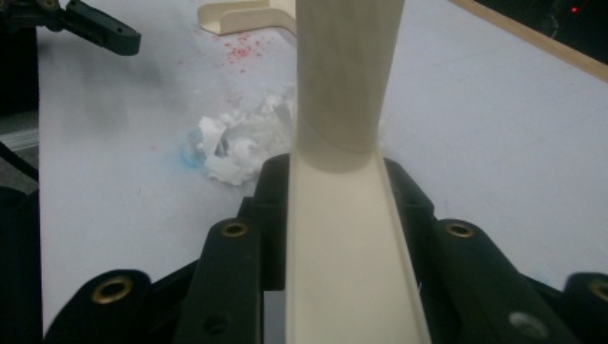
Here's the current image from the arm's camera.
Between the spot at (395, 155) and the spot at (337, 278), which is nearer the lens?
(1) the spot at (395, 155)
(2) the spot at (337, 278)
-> 2
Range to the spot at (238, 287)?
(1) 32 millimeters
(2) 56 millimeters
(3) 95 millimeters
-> 2
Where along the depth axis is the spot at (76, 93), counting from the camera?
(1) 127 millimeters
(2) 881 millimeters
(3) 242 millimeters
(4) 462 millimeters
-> 3
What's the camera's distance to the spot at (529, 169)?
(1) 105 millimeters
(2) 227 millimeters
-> 2
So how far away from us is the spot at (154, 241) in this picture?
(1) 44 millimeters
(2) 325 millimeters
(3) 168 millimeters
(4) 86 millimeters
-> 3
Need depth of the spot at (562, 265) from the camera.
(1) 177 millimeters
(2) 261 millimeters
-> 1
